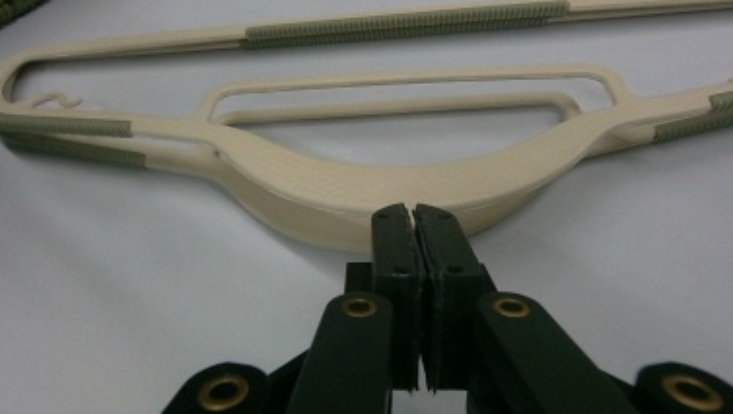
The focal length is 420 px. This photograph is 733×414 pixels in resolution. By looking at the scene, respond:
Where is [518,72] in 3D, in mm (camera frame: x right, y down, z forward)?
(64, -56, 177)

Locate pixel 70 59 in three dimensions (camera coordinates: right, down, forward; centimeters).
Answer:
(-15.7, -7.9, 22.7)

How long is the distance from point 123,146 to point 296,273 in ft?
0.31

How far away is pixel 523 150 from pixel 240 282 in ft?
0.33

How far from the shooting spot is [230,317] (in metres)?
0.14

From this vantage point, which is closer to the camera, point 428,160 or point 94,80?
point 428,160

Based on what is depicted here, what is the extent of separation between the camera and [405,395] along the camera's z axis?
11.2 cm

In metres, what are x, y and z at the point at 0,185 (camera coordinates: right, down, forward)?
(-0.158, -0.009, 0.185)

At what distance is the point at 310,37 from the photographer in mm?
210

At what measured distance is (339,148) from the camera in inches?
6.77

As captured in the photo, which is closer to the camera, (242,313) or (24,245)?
(242,313)

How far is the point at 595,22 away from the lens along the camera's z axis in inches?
7.63

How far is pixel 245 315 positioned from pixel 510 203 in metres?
0.10

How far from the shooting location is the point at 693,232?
0.439 feet

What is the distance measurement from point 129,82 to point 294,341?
16.4 centimetres

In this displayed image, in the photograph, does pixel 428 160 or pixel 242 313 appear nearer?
pixel 242 313

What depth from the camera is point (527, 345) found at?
0.196 feet

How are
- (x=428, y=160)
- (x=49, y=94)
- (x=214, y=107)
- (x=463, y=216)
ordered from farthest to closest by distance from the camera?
(x=49, y=94) → (x=214, y=107) → (x=428, y=160) → (x=463, y=216)

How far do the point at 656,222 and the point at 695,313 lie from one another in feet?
0.10

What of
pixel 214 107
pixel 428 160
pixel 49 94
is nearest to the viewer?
pixel 428 160

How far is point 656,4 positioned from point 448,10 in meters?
0.09

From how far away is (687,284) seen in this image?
125 millimetres

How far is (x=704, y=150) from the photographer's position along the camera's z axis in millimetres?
149
